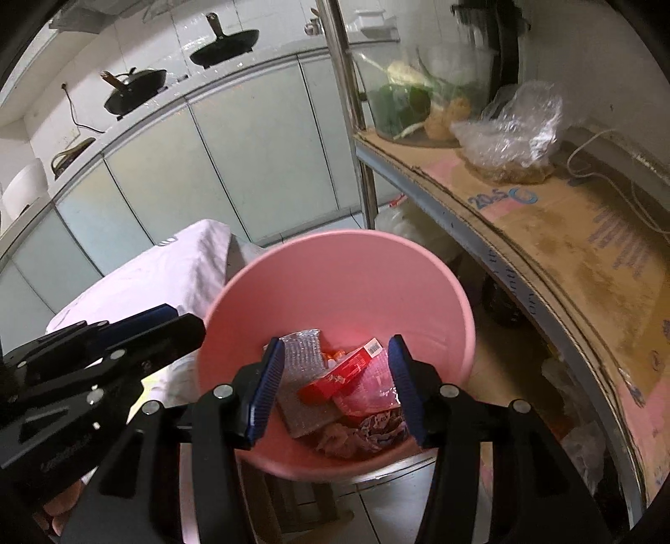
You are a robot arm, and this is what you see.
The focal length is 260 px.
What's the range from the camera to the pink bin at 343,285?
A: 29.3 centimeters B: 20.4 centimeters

A

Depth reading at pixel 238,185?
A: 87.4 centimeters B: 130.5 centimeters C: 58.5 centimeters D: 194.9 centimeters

A

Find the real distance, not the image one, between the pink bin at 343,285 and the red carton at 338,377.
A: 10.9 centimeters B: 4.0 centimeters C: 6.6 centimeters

A

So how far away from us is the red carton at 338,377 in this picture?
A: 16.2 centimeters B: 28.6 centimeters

B

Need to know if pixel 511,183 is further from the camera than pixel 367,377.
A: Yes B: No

B

